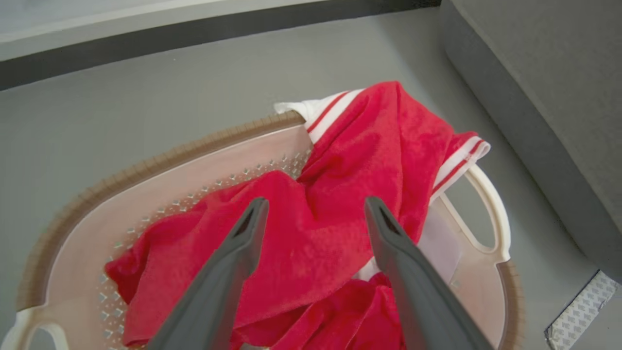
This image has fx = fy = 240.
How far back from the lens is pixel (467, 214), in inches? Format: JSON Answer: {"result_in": 14.1}
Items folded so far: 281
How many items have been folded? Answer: 281 items
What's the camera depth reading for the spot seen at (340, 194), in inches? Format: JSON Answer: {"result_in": 7.2}
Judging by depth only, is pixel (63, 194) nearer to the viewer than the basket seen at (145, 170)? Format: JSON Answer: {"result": false}
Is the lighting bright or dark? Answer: Fairly bright and even
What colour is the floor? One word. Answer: Grey
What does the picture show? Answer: A gripper is above a pale plastic basket holding red fabric with white striped trim, on a grey floor.
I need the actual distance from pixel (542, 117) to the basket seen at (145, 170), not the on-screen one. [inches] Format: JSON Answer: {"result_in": 17.9}
